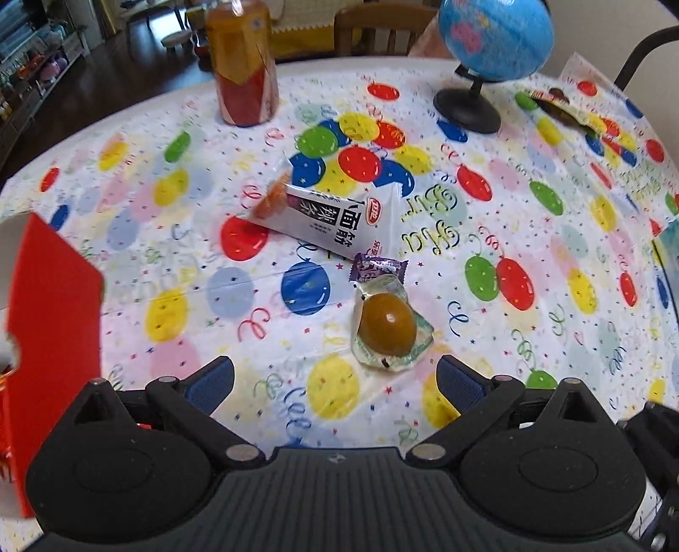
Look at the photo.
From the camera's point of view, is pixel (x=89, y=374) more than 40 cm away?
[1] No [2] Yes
[1]
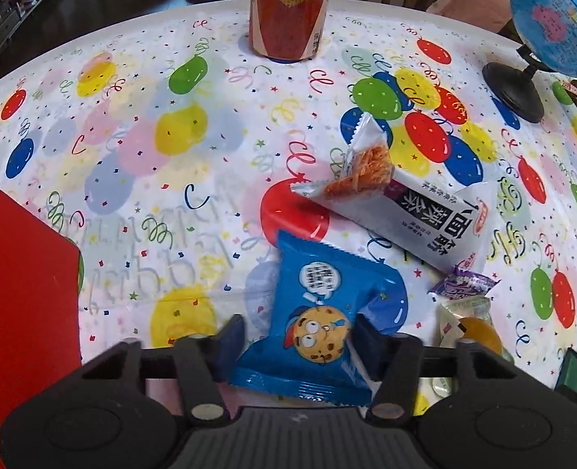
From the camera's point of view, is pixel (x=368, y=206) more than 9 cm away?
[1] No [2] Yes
[2]
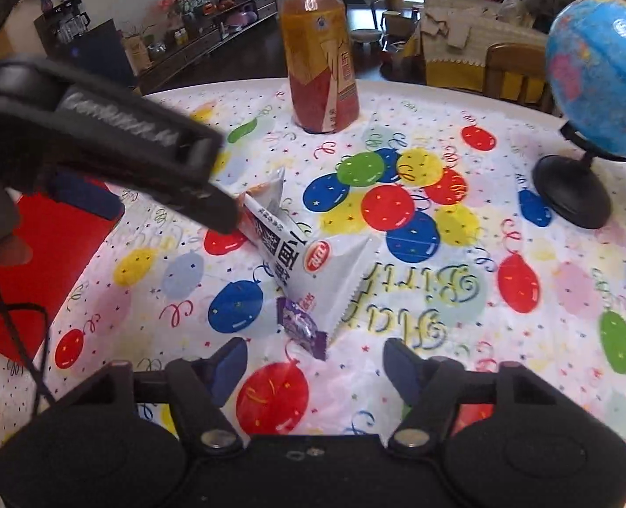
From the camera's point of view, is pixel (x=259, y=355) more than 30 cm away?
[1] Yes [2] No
[2]
